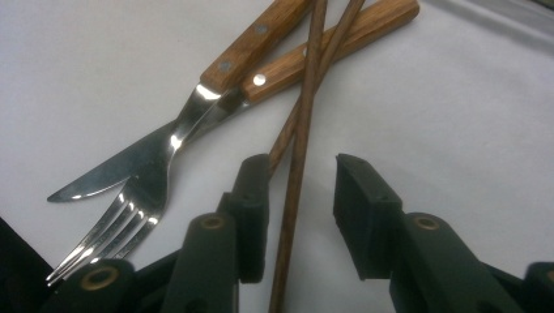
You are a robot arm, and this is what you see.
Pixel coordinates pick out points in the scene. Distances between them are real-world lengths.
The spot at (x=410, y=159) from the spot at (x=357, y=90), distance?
42 millimeters
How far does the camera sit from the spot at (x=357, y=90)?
140 millimeters
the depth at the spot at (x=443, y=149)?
128 millimeters
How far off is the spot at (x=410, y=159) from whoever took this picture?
128 millimeters
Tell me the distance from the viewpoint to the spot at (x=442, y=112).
133 millimeters
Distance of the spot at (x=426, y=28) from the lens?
147 millimeters
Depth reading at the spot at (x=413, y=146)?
130 millimeters
